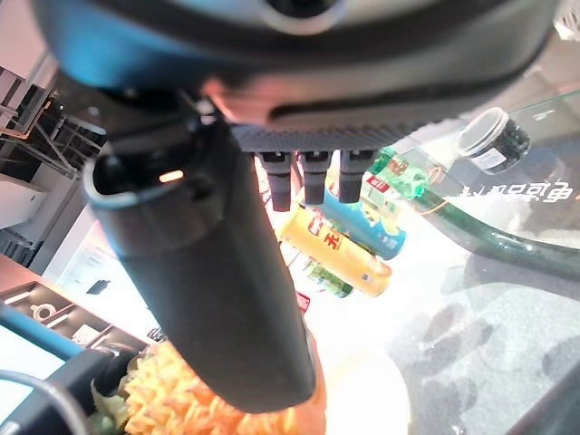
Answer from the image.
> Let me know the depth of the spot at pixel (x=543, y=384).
Seen from the camera, the spot at pixel (x=543, y=384) lies at a depth of 20.7 cm.
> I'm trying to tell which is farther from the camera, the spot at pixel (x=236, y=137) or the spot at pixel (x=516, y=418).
Seen from the camera, of the spot at pixel (x=236, y=137) and the spot at pixel (x=516, y=418) the further one is the spot at pixel (x=516, y=418).
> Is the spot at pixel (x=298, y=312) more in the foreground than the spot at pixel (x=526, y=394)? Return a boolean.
true
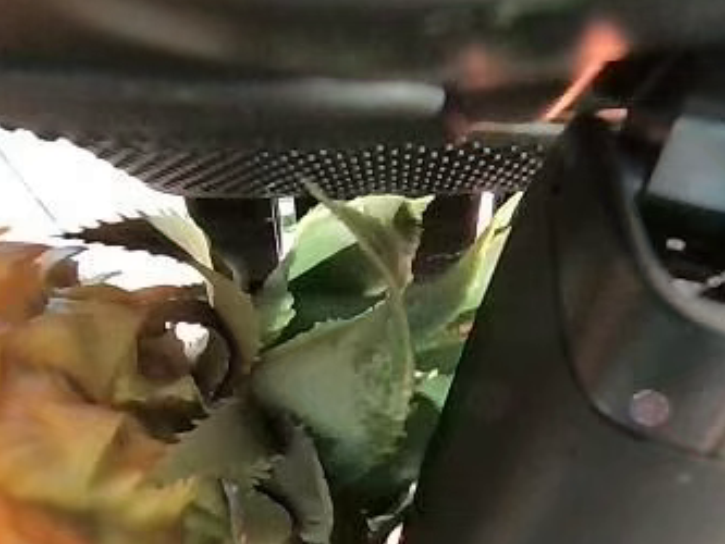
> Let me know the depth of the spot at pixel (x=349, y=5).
Seen from the camera, the spot at pixel (x=349, y=5) lies at a depth of 5.3 cm.
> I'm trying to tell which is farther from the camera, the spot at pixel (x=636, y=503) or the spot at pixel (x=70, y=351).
Seen from the camera, of the spot at pixel (x=636, y=503) and the spot at pixel (x=70, y=351) the further one is the spot at pixel (x=70, y=351).
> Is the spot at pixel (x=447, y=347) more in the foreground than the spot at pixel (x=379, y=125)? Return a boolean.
false
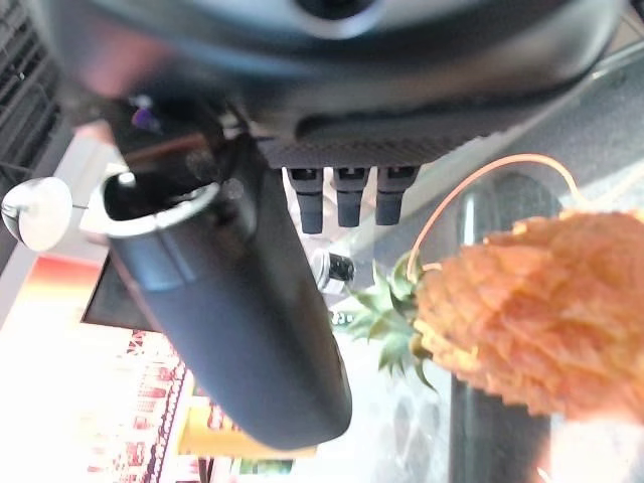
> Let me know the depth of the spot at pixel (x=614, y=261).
Seen from the camera, the spot at pixel (x=614, y=261) lies at a depth of 10.8 cm.
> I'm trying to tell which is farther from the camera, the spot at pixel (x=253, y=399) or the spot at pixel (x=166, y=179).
Seen from the camera, of the spot at pixel (x=253, y=399) and the spot at pixel (x=166, y=179) the further one is the spot at pixel (x=253, y=399).
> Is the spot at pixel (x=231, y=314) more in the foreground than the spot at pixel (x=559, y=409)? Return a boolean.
true
